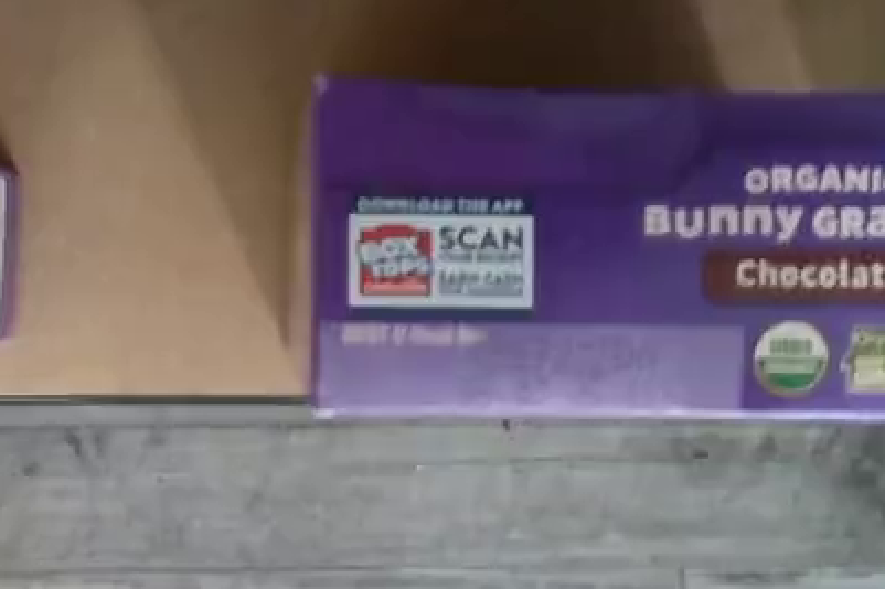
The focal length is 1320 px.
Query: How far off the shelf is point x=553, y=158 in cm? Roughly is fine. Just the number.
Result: 20
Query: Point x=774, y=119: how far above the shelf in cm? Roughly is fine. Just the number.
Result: 20
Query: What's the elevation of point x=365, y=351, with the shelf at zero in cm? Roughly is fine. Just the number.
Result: 20
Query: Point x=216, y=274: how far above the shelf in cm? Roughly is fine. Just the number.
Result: 0
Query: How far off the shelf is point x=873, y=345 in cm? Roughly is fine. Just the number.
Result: 20
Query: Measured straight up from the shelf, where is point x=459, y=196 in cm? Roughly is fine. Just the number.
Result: 20
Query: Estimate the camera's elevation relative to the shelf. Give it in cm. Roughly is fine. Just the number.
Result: 38
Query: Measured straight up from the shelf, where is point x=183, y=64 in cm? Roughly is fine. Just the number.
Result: 0
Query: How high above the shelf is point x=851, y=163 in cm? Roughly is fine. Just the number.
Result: 20
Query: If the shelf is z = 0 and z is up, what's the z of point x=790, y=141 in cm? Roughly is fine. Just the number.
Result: 20
